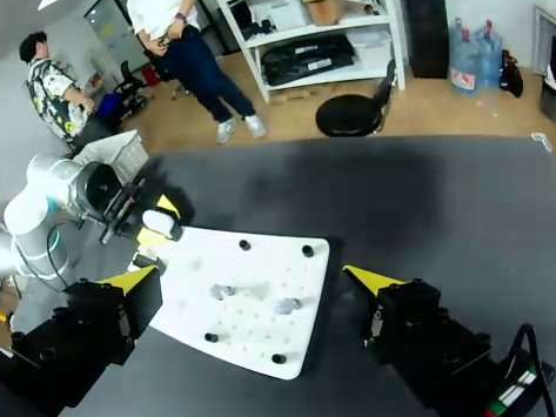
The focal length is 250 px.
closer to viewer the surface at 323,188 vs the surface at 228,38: surface at 323,188
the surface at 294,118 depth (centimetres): 176.8
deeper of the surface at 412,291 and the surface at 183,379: surface at 183,379
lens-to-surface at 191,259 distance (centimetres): 32.4
